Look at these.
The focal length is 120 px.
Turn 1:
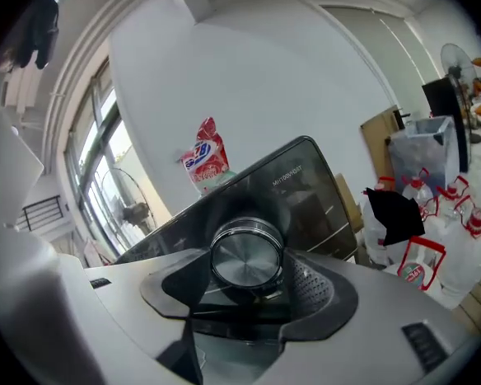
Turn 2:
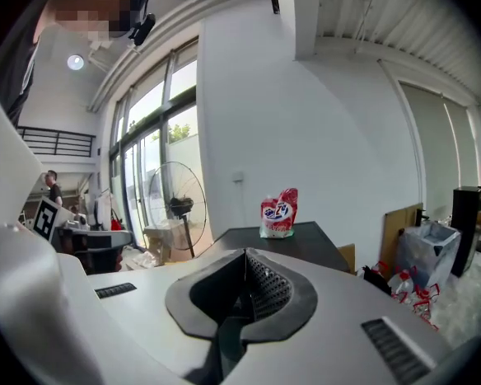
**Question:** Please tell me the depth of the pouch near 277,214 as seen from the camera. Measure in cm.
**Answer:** 58.4cm or so.

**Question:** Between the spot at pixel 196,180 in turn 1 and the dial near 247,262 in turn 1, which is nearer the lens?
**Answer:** The nearer one is the dial near 247,262 in turn 1.

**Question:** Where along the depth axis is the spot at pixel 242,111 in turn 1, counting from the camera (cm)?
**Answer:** About 77.1cm.

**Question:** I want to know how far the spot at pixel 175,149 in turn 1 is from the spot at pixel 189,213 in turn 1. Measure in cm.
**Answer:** I get 97.8cm.

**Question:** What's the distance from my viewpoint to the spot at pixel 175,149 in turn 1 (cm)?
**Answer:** About 89.6cm.

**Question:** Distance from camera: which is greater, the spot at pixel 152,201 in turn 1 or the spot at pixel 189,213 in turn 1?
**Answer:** The spot at pixel 152,201 in turn 1.

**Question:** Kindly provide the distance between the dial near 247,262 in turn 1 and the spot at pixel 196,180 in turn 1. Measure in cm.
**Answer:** Just about 36.8cm.

